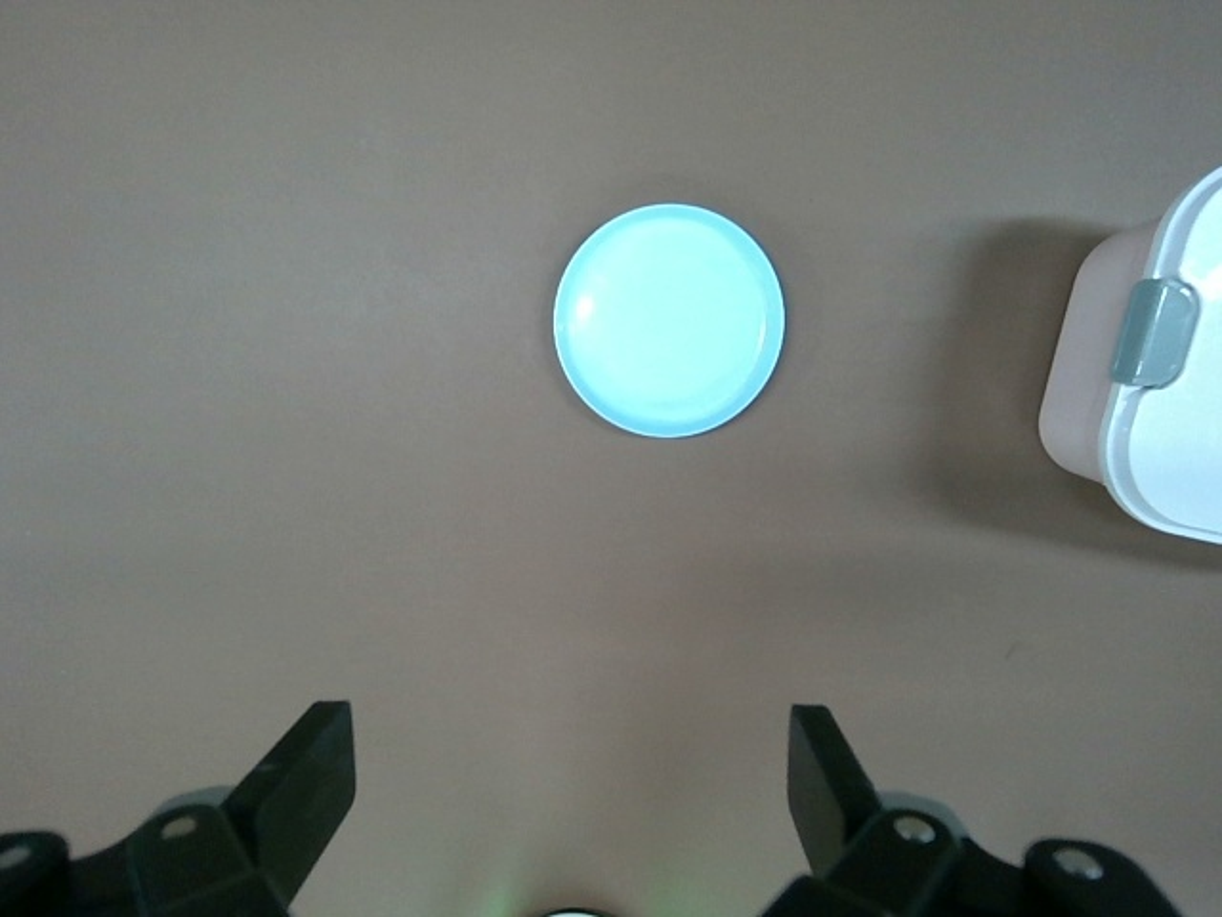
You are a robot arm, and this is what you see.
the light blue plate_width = 0.185 m
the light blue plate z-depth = 0.607 m
